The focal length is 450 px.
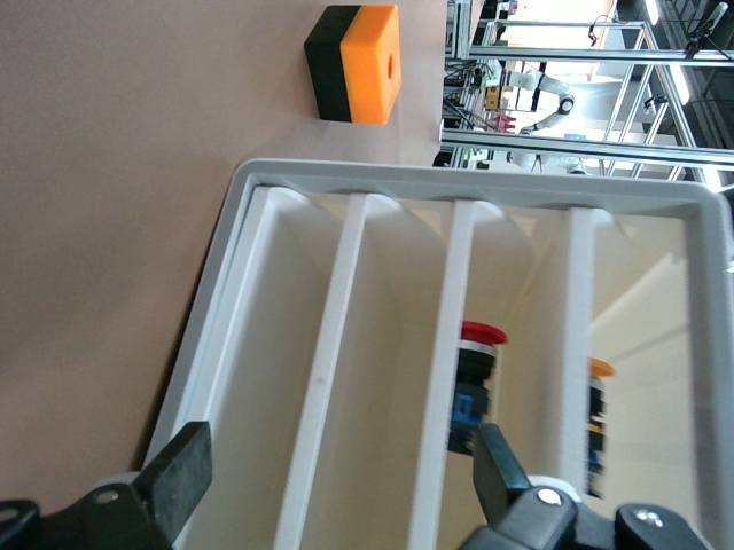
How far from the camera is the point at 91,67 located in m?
0.180

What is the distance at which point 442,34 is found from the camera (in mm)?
1063

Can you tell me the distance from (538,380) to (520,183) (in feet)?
0.373

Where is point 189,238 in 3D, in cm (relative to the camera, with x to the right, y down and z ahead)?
(-10.5, -2.4, 25.8)

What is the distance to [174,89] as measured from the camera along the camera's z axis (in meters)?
0.229

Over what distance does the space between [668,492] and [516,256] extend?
0.526 ft

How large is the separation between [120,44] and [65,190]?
70 millimetres

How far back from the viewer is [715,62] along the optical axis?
1.626 m

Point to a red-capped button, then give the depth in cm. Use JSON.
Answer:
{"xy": [476, 369], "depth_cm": 26.1}

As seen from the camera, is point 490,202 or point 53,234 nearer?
point 53,234

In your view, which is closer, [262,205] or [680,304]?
[680,304]

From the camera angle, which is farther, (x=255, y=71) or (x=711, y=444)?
(x=255, y=71)

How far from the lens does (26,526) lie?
95mm

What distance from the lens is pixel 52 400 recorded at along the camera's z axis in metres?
0.185

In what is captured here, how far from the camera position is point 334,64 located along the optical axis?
1.232 feet

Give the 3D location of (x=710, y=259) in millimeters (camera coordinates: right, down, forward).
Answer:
(170, -10, 220)

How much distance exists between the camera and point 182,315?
0.262 metres

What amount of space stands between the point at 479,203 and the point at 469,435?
0.446 ft
